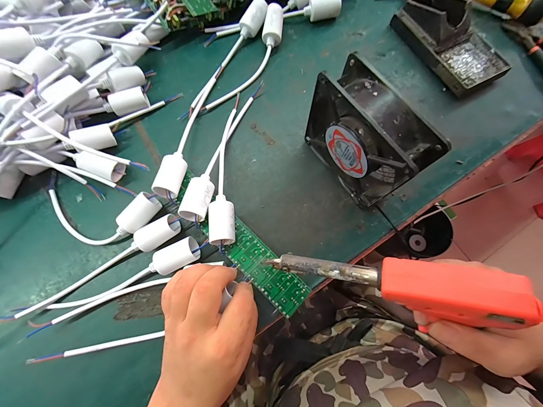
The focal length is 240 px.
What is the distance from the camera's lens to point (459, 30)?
33.4 centimetres

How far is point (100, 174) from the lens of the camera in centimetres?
28.8

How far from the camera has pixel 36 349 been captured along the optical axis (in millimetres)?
254

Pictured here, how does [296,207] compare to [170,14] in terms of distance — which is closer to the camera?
[296,207]

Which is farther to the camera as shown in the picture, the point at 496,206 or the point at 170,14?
the point at 496,206

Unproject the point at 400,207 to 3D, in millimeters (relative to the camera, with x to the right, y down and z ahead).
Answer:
(159, 5, 298)

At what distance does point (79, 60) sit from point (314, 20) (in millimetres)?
330

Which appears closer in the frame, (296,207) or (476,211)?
(296,207)

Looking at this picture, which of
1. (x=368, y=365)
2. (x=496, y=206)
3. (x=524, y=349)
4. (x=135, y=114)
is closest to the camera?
(x=524, y=349)

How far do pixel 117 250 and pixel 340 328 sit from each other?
12.36 inches

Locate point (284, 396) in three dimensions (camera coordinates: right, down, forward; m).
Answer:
(0.016, 0.236, 0.296)

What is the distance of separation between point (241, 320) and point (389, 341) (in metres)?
0.238

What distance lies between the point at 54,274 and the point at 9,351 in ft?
0.270

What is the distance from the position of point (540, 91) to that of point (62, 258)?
25.68 inches

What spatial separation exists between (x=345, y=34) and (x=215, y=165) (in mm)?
291

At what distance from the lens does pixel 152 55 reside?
371mm

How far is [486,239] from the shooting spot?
1.202 m

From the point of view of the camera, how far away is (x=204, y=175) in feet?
0.924

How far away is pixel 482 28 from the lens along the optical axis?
377 millimetres

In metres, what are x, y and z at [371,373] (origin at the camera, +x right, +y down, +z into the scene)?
(0.109, 0.185, 0.264)

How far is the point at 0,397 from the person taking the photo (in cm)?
24.3

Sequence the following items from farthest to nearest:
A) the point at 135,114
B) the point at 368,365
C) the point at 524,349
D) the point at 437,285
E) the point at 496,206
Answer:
1. the point at 496,206
2. the point at 135,114
3. the point at 368,365
4. the point at 524,349
5. the point at 437,285

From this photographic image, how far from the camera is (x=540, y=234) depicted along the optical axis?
1.078 m
